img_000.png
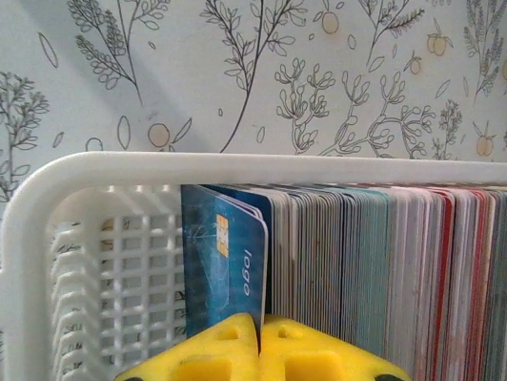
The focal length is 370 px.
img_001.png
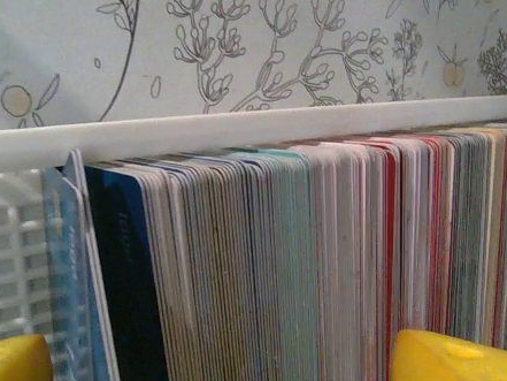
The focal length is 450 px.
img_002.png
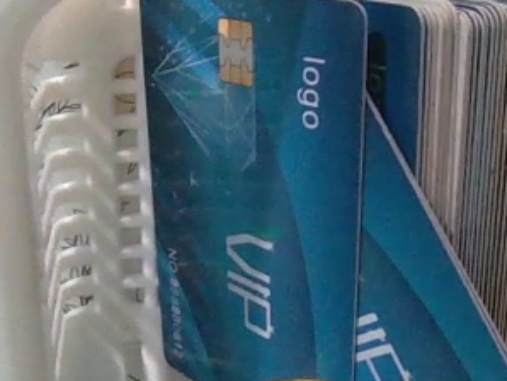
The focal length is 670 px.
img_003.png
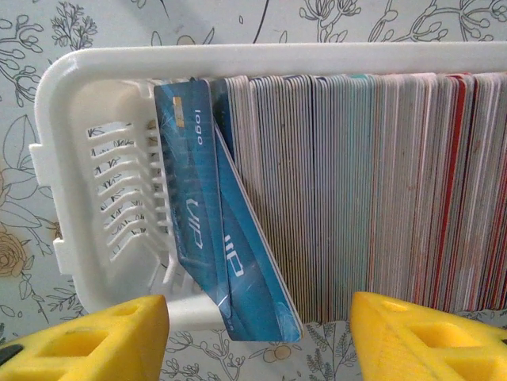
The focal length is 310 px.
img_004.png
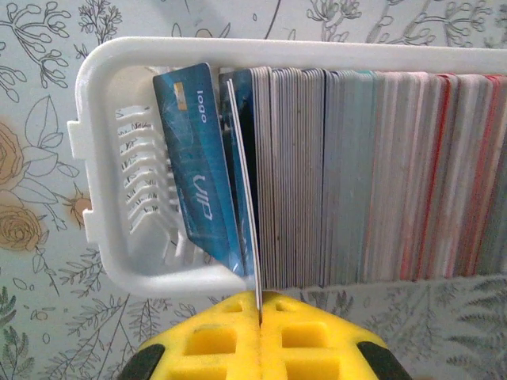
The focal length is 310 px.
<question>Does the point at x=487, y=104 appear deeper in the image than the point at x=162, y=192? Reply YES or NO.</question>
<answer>NO</answer>
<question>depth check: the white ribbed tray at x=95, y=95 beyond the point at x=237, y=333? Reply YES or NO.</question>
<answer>YES</answer>
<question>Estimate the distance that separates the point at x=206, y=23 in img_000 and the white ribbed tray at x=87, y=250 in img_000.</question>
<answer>approx. 9.3 centimeters</answer>
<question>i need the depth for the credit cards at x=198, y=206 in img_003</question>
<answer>approx. 9.4 centimeters</answer>
